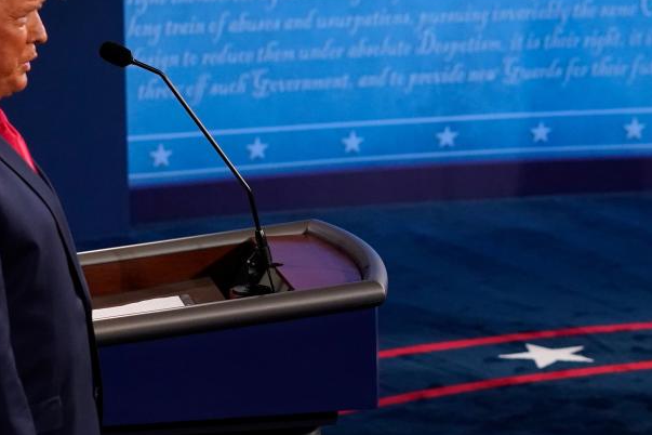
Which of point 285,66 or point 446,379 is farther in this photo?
point 285,66

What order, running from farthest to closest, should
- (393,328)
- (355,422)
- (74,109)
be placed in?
(74,109) → (393,328) → (355,422)

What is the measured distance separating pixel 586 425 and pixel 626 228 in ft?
20.3

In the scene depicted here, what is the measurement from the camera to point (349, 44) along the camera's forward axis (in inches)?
731

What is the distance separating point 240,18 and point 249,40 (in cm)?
13

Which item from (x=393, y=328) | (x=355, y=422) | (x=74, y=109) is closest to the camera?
(x=355, y=422)

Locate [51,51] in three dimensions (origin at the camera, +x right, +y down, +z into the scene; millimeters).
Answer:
(-1181, -714, 16738)

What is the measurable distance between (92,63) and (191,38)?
1.16m

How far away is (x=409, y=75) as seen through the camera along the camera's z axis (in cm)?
1878

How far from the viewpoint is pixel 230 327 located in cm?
585

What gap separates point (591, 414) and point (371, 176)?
7.10 meters

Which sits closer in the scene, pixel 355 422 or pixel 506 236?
pixel 355 422

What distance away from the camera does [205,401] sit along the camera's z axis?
5.89m

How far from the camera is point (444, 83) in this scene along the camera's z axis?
18896 mm

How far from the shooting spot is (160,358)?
19.1ft

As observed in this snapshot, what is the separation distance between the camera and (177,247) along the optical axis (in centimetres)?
692

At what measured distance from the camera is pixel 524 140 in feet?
63.0

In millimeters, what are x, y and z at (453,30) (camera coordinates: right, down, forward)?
(620, -906, 18832)

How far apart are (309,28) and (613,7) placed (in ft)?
5.44

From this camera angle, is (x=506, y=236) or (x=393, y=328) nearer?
(x=393, y=328)

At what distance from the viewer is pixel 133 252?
22.5 ft

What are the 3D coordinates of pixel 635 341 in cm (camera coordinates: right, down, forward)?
(109, 44, 1361)

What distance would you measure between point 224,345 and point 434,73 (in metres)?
13.0
